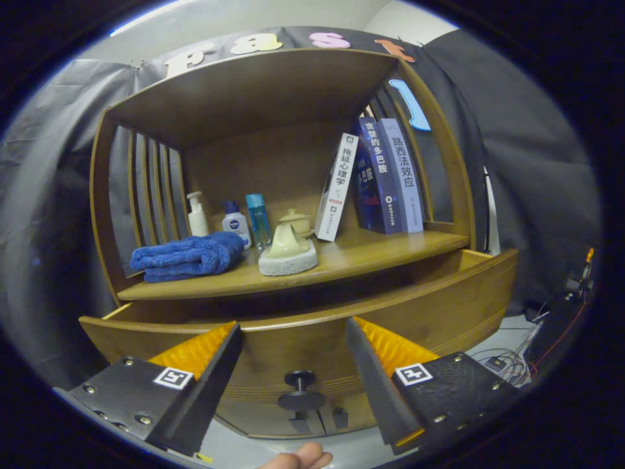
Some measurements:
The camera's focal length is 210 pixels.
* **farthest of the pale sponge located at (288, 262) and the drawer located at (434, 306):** The pale sponge.
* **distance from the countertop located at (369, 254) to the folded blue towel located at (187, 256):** 25.3 cm.
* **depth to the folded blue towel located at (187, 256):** 26.4 cm.
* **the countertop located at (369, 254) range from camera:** 27.7 cm.
